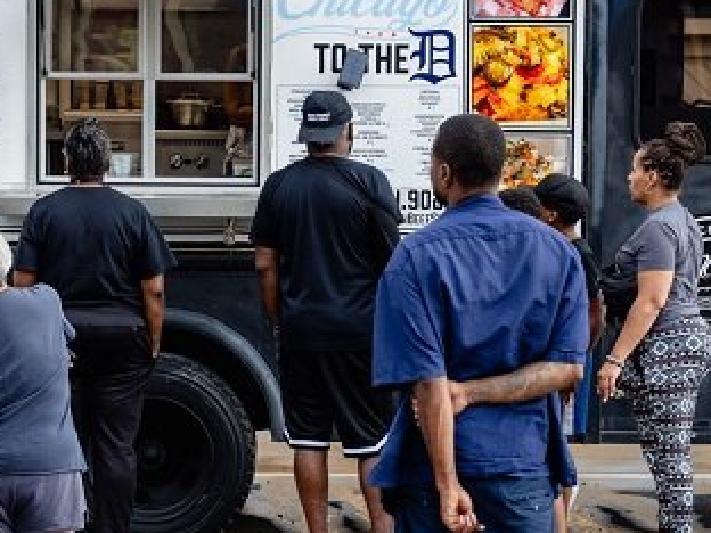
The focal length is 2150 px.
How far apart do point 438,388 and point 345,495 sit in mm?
6040

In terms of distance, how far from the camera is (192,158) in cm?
983

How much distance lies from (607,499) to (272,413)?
8.33 feet

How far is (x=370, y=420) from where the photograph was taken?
8.38 meters

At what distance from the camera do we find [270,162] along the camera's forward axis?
31.4 feet

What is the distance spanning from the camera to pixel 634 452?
43.7 ft

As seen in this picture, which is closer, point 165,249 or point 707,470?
point 165,249

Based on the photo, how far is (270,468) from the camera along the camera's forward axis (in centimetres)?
1243

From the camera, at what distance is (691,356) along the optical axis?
27.4 feet

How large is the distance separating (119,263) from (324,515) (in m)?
1.29

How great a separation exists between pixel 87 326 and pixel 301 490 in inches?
43.4

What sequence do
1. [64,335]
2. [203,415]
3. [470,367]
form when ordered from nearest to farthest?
[470,367], [64,335], [203,415]

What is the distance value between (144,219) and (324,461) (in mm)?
1233

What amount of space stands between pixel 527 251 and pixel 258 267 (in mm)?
3023

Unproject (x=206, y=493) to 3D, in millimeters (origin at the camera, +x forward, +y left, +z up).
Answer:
(9618, 669, -1016)

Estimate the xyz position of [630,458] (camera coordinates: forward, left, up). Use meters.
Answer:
(12.99, -1.67, -1.17)

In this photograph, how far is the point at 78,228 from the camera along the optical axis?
8.11m

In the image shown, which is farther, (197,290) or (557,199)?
(197,290)

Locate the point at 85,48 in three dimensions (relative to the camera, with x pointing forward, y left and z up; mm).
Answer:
(9713, 1219, 982)

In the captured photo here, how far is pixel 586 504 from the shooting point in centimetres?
1128

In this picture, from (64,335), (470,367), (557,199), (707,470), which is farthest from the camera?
(707,470)

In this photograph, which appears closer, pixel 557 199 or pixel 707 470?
pixel 557 199

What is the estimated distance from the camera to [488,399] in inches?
220
